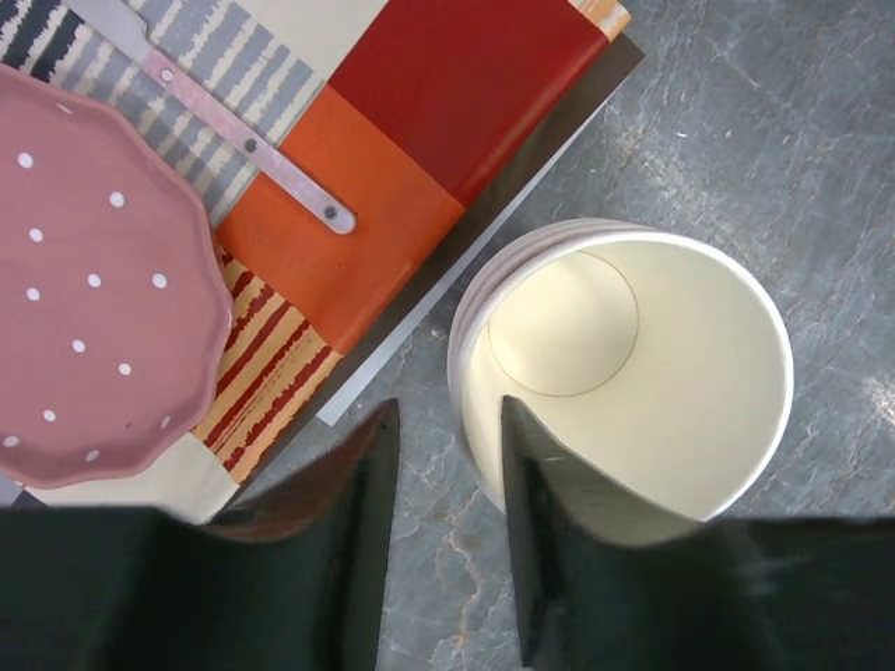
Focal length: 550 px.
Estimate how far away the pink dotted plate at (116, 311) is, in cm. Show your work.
True span: about 17.3 cm
Opposite edges: (116, 112), (116, 475)
Apparent span = 475 - 112 = 363 px
Distance = focal length * true span / apparent span = 550 * 17.3 / 363 = 26.2 cm
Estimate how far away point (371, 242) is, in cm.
26.0
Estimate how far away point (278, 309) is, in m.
0.271
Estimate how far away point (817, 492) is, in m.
0.289
